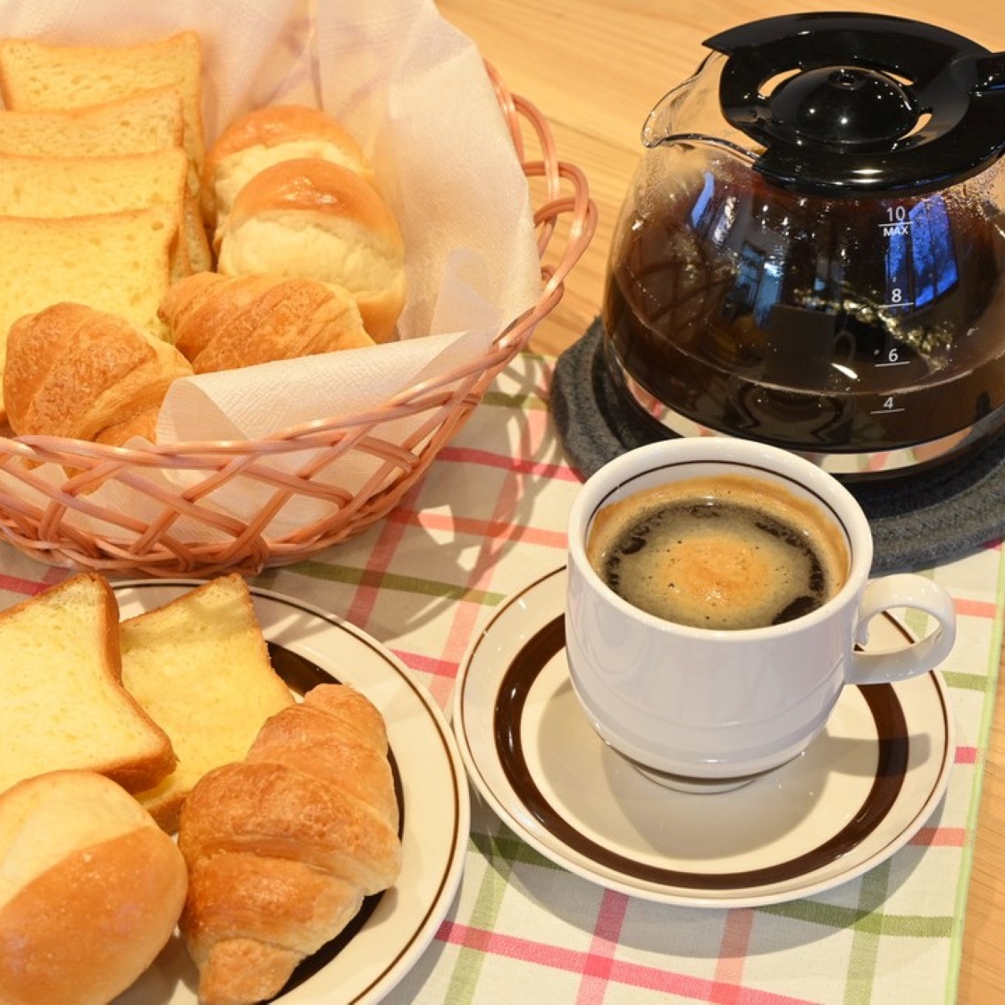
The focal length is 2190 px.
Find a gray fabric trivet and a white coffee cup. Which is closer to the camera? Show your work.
Gray fabric trivet: pixel (915, 498), depth ≈ 78.4 cm
White coffee cup: pixel (725, 669), depth ≈ 63.5 cm
Comparison: 63.5 < 78.4
Answer: white coffee cup
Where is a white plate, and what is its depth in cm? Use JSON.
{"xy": [681, 826], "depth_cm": 68.2}
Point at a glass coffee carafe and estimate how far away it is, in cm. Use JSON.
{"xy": [870, 235], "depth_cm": 73.0}
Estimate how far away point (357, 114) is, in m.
0.90
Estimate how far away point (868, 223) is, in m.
0.73
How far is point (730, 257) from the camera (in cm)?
75.1
